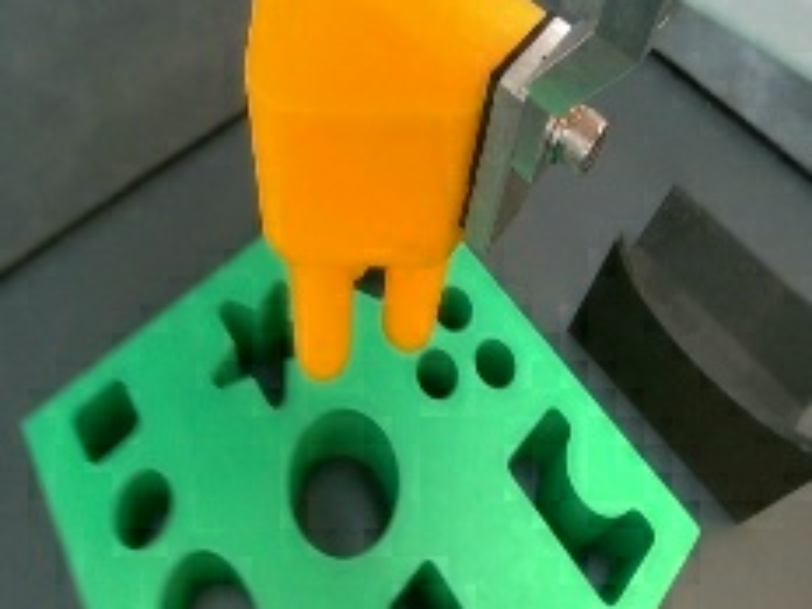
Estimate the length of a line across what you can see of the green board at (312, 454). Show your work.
True size ~ 28.3 cm
Edges: (33, 454), (635, 454)
Apparent size = 635 - 33 = 602 px
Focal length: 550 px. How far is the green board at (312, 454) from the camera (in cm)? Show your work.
Distance = focal length * true size / apparent size = 550 * 28.3 / 602 = 25.9 cm
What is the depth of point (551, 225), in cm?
38.8
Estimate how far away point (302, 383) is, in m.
0.272
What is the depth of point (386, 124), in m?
0.110
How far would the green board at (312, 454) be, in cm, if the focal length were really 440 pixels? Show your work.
Distance = focal length * true size / apparent size = 440 * 28.3 / 602 = 20.7 cm
